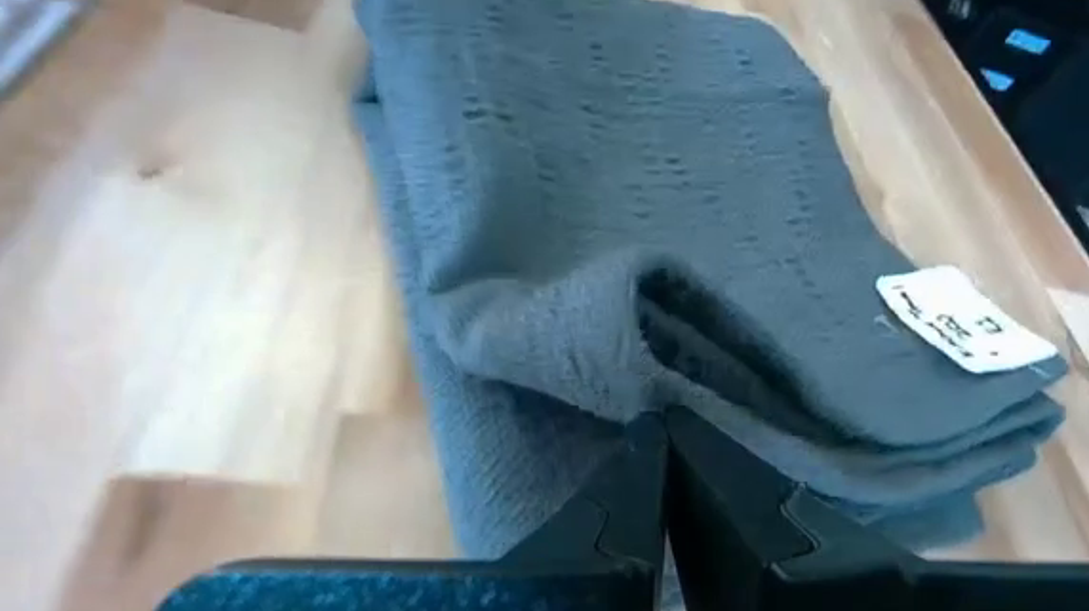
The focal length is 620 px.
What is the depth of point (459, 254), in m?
0.163
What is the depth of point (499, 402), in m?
0.149
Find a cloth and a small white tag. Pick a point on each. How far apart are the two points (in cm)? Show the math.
Cloth: at (553, 235), depth ≈ 19.1 cm
Small white tag: at (933, 295), depth ≈ 21.9 cm
Gap in the image plane ≈ 13.4 cm
Depth gap = 21.9 − 19.1 = 2.8 cm
Distance = √(gap in the image plane² + depth gap²) = √(13.4² + 2.8²) = 13.7 cm
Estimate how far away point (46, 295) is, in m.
0.152
